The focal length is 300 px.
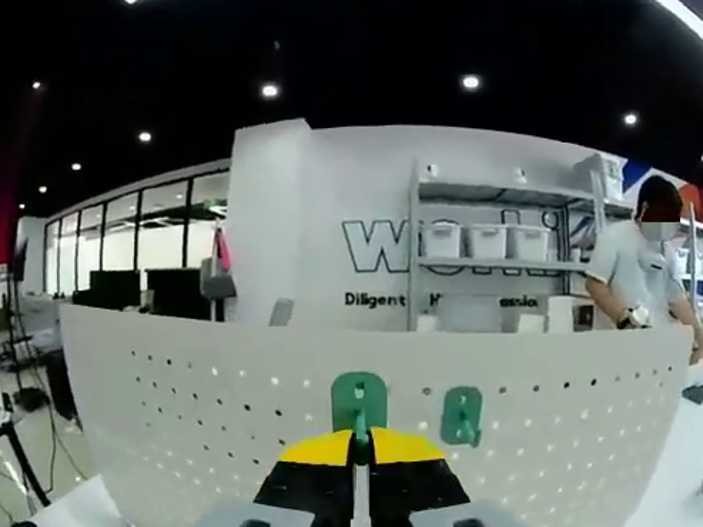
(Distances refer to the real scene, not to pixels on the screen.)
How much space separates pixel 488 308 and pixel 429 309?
1.954 ft

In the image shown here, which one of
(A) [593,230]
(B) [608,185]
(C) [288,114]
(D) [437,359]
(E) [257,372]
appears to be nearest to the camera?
(D) [437,359]

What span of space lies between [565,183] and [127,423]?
3311mm

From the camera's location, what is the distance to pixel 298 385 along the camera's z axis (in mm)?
191

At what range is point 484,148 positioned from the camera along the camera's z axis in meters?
2.504

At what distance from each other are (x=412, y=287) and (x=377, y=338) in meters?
1.963

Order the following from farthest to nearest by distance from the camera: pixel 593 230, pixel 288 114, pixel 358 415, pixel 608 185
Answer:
pixel 288 114
pixel 593 230
pixel 608 185
pixel 358 415

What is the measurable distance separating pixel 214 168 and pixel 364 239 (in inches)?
88.56

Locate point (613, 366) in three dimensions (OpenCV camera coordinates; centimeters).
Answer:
(19.6, 7.2, 15.1)

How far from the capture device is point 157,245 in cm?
359.2

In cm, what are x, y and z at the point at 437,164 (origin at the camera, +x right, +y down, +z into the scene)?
(76.5, -91.2, 256.6)

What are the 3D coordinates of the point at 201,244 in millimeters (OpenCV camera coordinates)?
(-1847, -267, 3408)

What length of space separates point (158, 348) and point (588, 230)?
319.2 centimetres

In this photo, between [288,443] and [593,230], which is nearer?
[288,443]

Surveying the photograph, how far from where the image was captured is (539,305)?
7.535ft

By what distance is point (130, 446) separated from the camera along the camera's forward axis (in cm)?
22.9

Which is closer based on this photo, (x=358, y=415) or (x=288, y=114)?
(x=358, y=415)

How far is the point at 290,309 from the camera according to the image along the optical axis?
8.232 feet

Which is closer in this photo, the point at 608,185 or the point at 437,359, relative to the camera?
the point at 437,359

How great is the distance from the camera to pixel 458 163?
2.536 m

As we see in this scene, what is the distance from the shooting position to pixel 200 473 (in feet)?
0.684

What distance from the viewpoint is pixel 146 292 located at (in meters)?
3.270

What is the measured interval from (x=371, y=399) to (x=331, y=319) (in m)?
2.581
